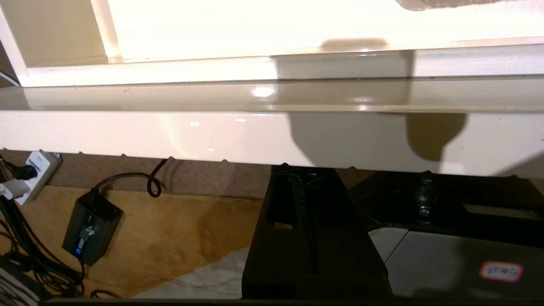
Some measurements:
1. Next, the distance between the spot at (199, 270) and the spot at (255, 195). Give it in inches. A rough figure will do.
They're about 12 in apart.
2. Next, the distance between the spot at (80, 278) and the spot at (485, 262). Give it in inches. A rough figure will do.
They're about 43 in apart.
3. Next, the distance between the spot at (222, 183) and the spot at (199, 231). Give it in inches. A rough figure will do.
They're about 6 in apart.
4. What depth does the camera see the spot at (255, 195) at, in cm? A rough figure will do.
That's 61 cm.
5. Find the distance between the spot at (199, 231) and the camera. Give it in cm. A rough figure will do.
Around 69 cm.
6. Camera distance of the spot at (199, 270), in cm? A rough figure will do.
That's 74 cm.
